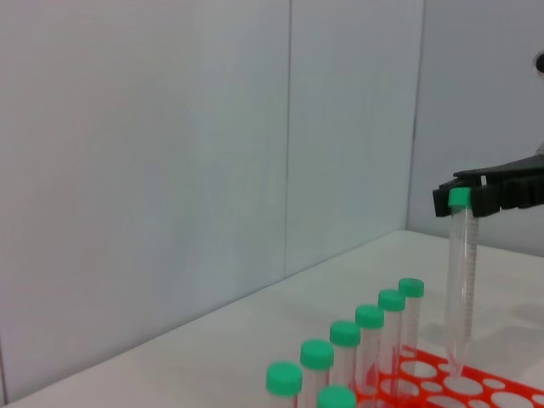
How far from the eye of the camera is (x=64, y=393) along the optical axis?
0.477m

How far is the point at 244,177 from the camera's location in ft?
2.148

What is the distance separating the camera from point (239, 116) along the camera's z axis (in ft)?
2.063

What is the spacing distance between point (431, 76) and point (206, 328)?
624mm

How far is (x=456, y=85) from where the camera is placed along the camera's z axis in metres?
0.916

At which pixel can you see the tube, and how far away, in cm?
[460, 288], 41.9 cm

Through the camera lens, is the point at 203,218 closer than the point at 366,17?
Yes

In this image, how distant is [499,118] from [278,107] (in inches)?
16.88

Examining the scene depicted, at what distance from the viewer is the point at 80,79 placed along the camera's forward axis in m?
0.471

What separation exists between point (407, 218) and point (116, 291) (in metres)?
0.649

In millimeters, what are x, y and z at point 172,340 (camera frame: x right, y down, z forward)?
(-103, 149, 576)

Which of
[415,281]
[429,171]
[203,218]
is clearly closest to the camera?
[415,281]

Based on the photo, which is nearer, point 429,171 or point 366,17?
point 366,17

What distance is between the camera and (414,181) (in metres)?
0.998

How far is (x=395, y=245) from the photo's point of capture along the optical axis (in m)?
0.927

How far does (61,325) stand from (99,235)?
0.304ft

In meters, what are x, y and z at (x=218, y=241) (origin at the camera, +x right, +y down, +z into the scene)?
(-0.059, 0.044, 0.641)

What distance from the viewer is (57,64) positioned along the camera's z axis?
45.4cm
